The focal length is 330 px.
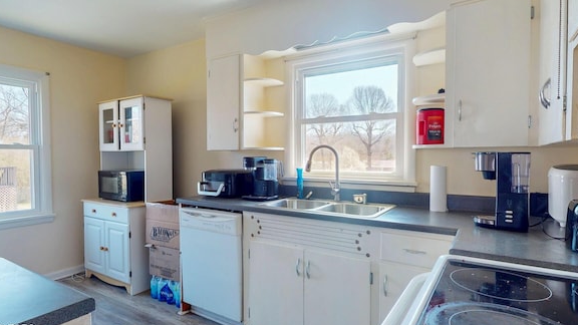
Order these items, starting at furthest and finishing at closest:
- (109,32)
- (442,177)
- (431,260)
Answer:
(109,32), (442,177), (431,260)

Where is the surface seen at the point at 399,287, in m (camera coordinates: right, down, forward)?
(0.57, 0.64, 1.71)

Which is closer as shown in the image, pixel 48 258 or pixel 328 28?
pixel 328 28

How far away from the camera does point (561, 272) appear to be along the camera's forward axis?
1.08 metres

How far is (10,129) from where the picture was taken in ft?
9.78

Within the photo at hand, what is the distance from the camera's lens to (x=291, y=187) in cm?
274

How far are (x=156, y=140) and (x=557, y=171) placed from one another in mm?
2958

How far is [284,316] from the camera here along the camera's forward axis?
6.76 ft

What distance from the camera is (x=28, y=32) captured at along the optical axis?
9.89 feet

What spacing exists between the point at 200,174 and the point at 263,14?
165cm

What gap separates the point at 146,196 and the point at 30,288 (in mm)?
2235

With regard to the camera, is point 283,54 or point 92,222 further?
point 92,222

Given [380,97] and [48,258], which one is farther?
[48,258]

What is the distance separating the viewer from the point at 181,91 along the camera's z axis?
3426 mm

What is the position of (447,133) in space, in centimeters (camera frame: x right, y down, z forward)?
(90, -16, 191)

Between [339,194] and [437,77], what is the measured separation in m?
1.03

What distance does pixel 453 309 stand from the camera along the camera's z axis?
798 mm

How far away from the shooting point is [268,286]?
2.13 metres

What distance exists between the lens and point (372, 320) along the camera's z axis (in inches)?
70.2

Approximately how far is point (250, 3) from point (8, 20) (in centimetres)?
211

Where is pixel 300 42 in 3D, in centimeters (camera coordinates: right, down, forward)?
(8, -84, 231)

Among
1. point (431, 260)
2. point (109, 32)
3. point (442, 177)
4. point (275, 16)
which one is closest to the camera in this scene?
point (431, 260)

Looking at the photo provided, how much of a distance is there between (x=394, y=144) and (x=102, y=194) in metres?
2.88
